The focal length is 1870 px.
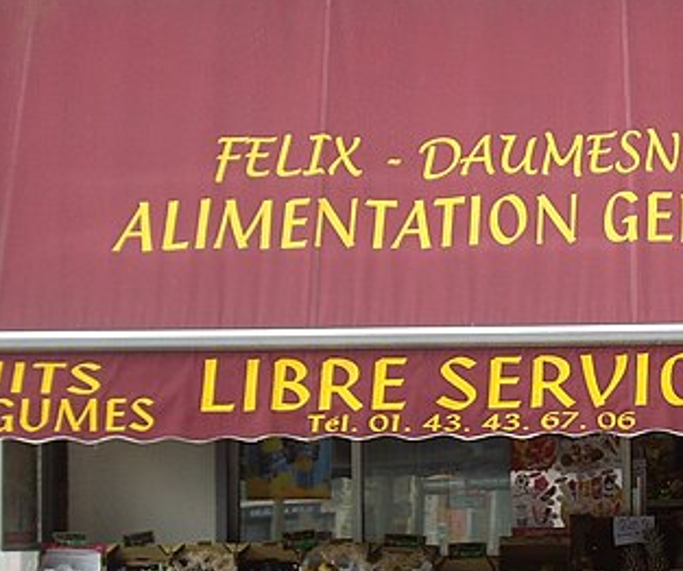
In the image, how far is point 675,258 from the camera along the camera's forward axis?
8334 millimetres

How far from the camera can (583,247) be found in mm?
8424

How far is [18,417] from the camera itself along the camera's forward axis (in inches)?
323

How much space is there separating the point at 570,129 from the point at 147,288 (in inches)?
82.4

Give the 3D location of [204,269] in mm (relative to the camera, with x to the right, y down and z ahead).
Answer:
(-621, -73, 8572)

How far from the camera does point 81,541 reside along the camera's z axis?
10448 mm

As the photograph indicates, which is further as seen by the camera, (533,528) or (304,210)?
(533,528)

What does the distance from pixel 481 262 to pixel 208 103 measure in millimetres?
1615

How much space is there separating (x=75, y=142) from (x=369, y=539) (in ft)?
10.8

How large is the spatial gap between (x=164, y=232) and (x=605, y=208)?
2.03 metres

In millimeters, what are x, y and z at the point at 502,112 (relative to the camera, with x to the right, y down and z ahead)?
(762, -818, 8831)

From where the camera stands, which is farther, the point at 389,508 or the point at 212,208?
the point at 389,508

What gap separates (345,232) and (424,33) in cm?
120

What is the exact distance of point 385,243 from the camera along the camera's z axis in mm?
8528

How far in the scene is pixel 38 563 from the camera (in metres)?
10.6

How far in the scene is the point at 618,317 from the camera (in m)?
8.13

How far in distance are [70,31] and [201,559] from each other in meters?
2.96

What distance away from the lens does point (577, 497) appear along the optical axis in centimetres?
1084

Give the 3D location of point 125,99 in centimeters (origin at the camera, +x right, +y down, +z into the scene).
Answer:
(-103, -89, 913)

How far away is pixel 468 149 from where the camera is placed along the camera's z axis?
28.7ft

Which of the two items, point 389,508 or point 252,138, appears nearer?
point 252,138
